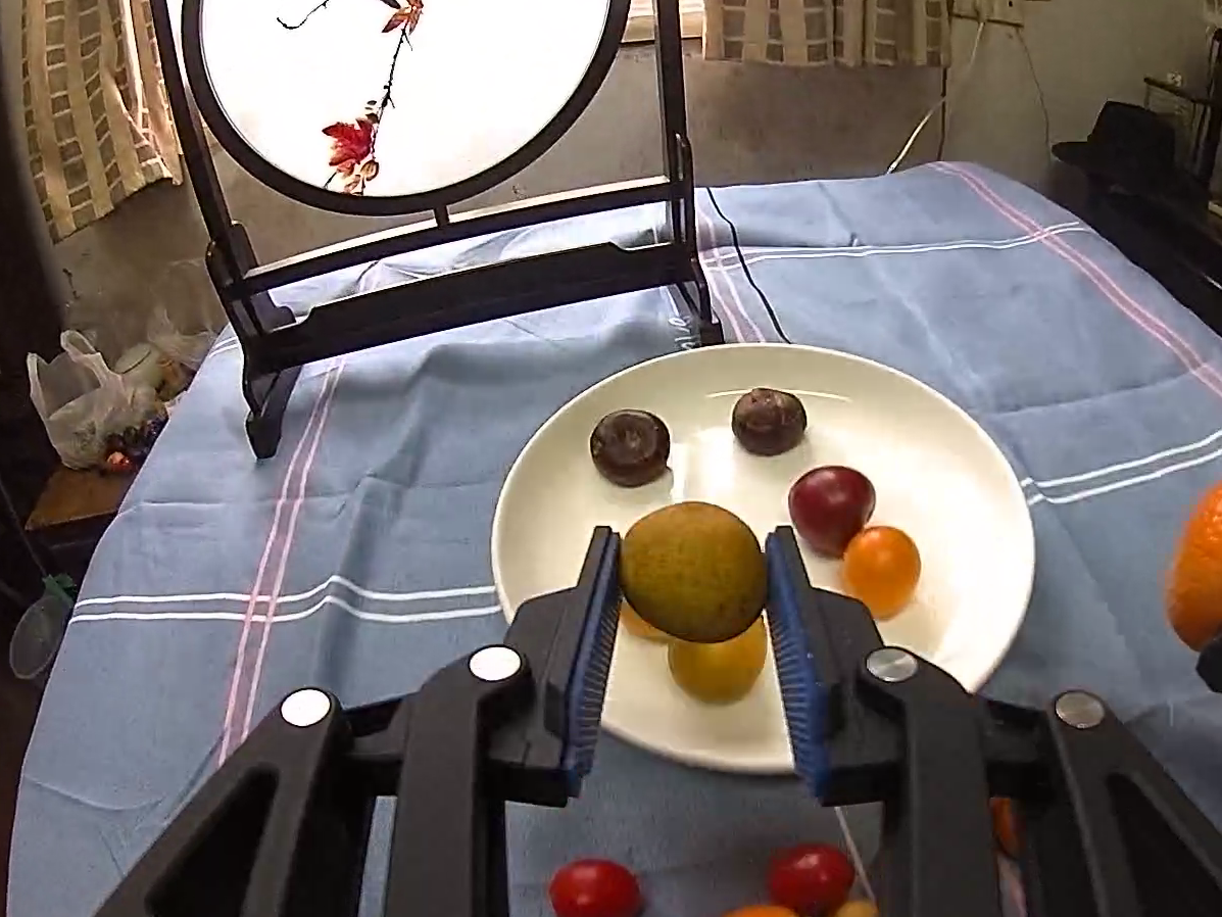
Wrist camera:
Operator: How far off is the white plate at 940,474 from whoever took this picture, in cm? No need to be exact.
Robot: 32 centimetres
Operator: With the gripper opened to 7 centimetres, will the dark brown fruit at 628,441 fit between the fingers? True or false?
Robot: true
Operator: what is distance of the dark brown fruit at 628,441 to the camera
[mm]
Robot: 332 millimetres
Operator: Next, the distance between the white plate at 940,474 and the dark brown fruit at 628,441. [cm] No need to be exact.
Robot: 17 centimetres
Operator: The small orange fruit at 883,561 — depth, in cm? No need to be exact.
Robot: 25 centimetres
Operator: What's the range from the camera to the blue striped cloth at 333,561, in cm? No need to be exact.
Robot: 29 centimetres
